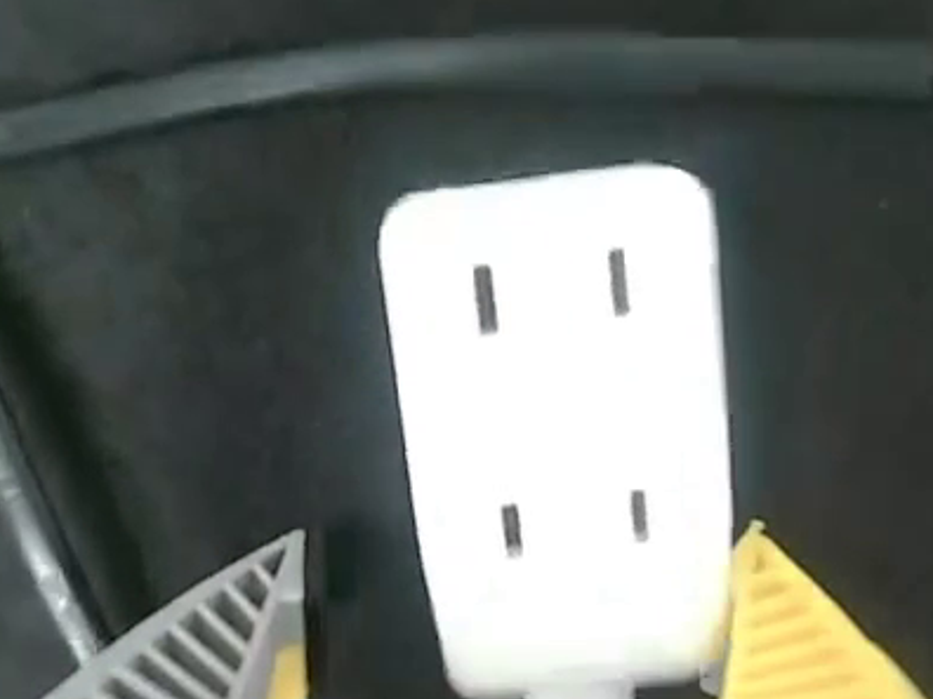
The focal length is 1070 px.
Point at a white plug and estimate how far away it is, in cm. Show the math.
Pixel: (552, 302)
Edges: (410, 476), (726, 434)
Apparent span = sqrt((726 - 410)^2 + (476 - 434)^2) = 319 px
Real span: about 3.1 cm
Distance = focal length * real span / apparent span = 1070 * 3.1 / 319 = 10.4 cm
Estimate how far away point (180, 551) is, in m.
0.125
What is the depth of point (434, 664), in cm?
12.9
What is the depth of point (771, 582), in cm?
11.1
